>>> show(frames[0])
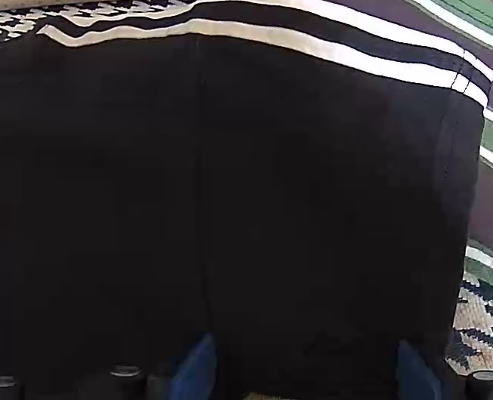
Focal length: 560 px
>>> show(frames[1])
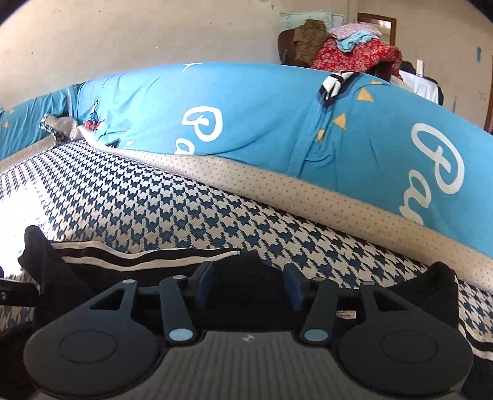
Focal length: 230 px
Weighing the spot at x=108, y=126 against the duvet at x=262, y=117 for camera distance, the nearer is the duvet at x=262, y=117.
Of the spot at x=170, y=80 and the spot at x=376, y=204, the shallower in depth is the spot at x=376, y=204.
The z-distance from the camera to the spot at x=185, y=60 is 0.807 meters.
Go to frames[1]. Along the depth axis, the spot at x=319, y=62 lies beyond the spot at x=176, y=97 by 0.620 meters.
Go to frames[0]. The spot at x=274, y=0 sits 0.227 meters from the camera.
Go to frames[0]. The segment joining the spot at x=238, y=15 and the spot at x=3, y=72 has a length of 0.136 meters.
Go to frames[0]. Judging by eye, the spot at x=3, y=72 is 0.278 meters from the camera.
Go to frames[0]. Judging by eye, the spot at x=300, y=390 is 0.168 meters from the camera.
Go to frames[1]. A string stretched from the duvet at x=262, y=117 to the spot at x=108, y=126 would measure 0.355 meters.
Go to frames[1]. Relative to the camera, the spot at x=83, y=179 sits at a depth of 0.312 meters.
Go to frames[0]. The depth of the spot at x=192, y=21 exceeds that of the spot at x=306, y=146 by 0.039 meters.
